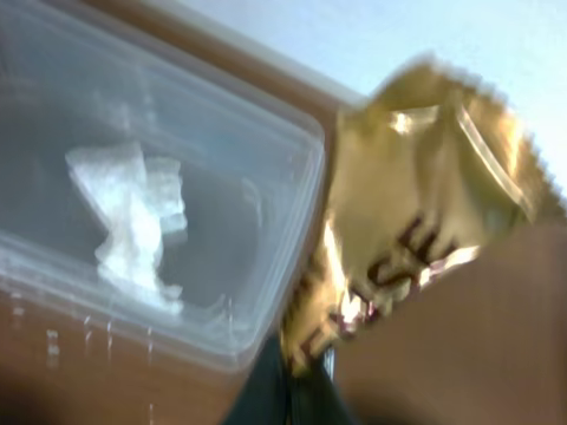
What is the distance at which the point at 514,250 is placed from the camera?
47.9cm

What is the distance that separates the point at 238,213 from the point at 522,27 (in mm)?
348

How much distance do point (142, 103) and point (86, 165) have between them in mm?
77

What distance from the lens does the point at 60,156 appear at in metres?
0.35

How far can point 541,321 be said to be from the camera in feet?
1.45

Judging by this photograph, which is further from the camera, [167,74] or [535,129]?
[535,129]

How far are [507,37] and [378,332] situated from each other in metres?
0.34

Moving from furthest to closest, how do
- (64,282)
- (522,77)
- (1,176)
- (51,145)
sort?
1. (522,77)
2. (51,145)
3. (1,176)
4. (64,282)

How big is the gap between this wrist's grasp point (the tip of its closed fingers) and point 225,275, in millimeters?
251

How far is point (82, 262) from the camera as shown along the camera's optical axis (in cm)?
31.0

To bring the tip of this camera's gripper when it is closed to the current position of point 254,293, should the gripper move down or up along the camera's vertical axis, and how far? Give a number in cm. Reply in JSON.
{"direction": "down", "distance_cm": 3.9}

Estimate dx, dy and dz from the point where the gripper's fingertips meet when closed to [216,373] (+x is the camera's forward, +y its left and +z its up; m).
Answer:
(0.220, 0.056, -0.098)

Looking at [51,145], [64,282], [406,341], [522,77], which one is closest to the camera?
[64,282]

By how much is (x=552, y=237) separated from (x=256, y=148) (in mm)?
431

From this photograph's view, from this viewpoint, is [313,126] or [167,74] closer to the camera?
[167,74]

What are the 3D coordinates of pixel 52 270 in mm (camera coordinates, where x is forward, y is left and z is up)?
(306, 183, -46)

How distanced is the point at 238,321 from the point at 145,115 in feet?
0.70

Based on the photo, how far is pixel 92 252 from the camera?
314mm

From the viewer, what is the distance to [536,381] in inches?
15.84

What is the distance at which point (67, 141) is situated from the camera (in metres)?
0.36

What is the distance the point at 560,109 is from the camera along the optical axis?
0.44m

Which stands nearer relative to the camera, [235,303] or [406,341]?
[235,303]

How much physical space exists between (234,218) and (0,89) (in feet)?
0.81

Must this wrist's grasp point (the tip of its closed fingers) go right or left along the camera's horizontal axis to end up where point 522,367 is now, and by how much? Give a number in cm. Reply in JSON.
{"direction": "right", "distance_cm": 25.8}

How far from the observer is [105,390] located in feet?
0.94

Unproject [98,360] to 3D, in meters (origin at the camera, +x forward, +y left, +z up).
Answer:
(0.295, 0.141, -0.114)

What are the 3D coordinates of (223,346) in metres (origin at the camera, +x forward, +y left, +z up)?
(0.322, 0.050, -0.112)
